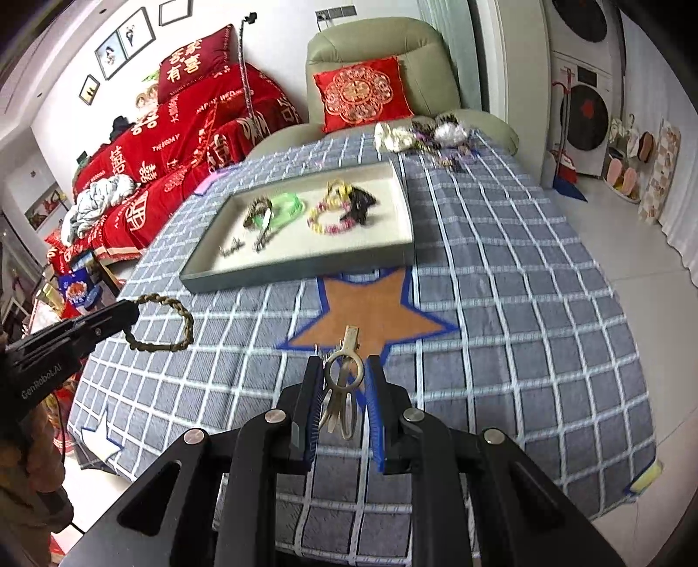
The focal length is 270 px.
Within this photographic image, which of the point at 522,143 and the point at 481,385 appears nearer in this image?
the point at 481,385

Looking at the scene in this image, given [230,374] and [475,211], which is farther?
[475,211]

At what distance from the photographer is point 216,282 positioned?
0.984 ft

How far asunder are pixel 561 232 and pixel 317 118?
128.9 centimetres

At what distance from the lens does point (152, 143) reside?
54.59 inches

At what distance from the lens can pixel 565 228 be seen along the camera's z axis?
25.3 centimetres

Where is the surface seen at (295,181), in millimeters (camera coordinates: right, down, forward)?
(-76, -193, 410)

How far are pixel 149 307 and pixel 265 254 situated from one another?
0.211m

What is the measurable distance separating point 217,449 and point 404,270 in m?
0.240

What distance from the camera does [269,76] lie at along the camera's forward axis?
1322 millimetres

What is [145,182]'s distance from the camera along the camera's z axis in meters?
1.523

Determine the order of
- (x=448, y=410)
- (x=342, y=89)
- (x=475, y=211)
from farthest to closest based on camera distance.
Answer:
(x=342, y=89) > (x=475, y=211) > (x=448, y=410)

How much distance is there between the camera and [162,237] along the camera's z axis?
48.4 centimetres

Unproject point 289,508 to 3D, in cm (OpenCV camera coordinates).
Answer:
(-3.8, 15.6, 15.1)

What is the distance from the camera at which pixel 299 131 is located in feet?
3.209

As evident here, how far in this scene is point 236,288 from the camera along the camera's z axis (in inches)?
12.17

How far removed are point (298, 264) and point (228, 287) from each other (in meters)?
0.101

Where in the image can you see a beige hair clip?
(344, 374)
